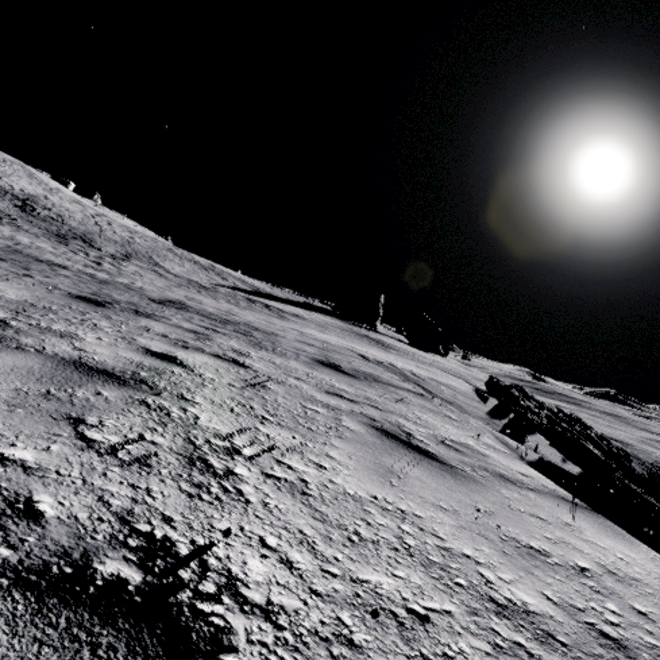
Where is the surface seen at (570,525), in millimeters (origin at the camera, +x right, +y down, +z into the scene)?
(1792, 1447, 3142)

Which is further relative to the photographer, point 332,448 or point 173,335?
point 173,335

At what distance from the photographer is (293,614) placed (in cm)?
129

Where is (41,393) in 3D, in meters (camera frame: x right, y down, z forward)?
(-1.43, 0.31, 2.33)

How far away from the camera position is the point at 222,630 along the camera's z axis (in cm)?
114

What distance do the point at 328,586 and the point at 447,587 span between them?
1.92 ft

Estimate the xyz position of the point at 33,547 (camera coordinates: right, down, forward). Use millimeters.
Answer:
(-740, 544, 1201)

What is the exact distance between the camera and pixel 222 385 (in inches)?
151

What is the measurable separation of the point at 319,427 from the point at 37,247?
21311mm

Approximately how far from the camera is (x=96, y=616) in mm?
1061

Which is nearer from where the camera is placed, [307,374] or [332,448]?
[332,448]

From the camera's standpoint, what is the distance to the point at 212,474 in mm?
2011

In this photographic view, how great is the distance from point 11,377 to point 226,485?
4.55 feet

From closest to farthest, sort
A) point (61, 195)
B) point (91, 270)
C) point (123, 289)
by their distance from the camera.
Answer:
point (123, 289), point (91, 270), point (61, 195)

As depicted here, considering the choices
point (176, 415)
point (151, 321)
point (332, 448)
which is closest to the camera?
point (176, 415)

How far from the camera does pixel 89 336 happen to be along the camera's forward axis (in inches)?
164

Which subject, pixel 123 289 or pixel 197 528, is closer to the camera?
pixel 197 528

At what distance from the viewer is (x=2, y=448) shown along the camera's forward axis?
1.66 metres

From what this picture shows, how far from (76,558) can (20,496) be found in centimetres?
33

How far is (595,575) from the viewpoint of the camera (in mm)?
2409

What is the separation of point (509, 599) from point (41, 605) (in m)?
1.71

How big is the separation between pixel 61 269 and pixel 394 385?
1147 centimetres

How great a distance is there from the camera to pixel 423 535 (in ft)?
7.26
